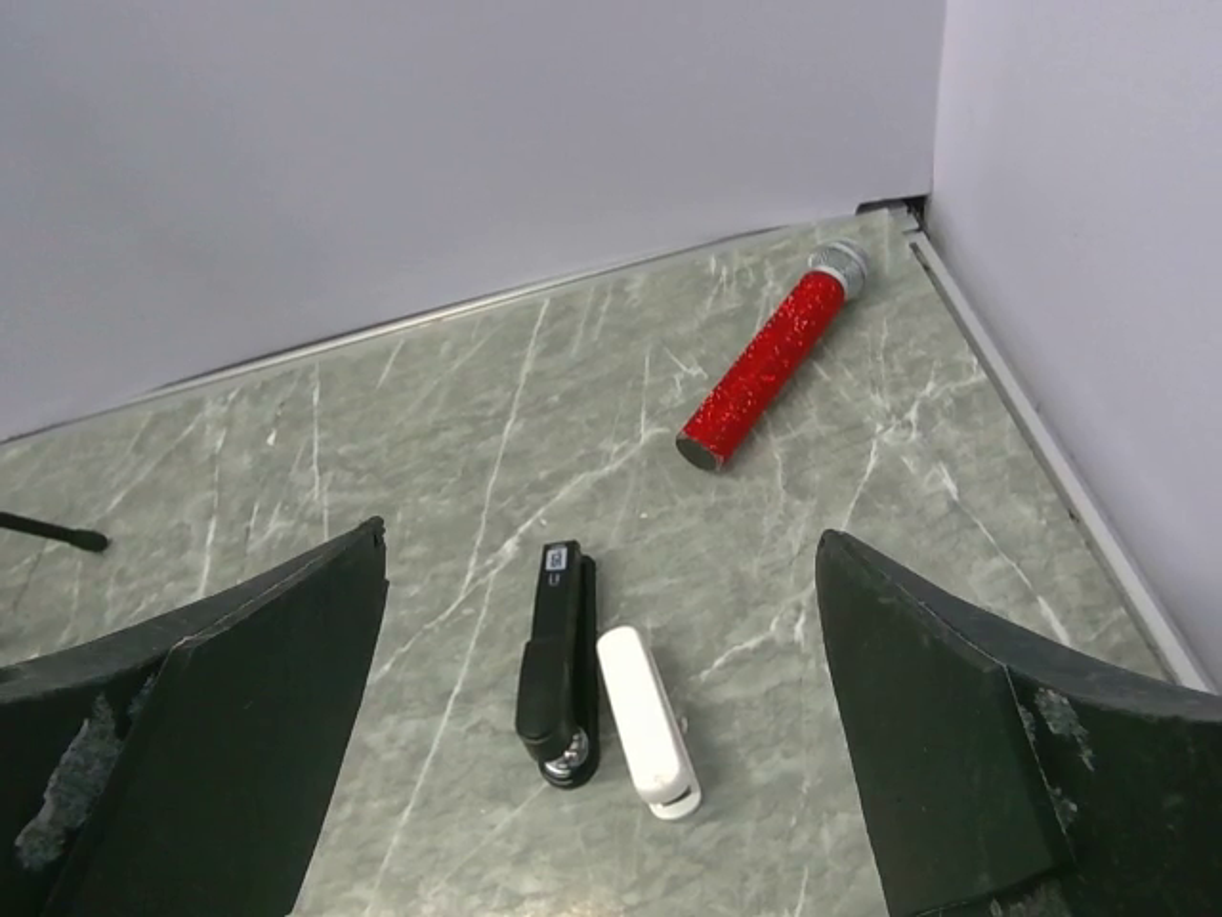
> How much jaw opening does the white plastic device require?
0.031 meters
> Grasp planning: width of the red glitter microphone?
0.040 meters
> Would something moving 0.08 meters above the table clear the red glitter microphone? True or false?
true
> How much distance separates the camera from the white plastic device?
0.389 meters
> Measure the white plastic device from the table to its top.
0.051 meters
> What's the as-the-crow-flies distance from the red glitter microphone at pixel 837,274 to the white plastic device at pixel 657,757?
0.389 meters
